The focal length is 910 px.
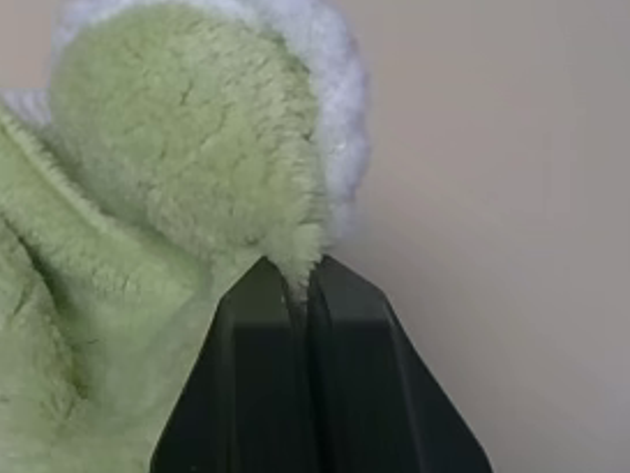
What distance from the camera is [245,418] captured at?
0.300ft

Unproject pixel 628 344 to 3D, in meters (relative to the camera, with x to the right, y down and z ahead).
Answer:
(0.096, 0.033, 0.290)

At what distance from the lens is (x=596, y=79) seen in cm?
32.3

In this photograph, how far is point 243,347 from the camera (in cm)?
10.1

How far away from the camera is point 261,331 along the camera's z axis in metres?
0.10

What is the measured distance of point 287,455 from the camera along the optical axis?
0.09 metres

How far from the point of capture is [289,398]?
9.5cm

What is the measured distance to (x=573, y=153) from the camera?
31.1cm

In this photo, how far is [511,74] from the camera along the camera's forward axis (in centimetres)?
31.3

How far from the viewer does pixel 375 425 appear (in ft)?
0.30
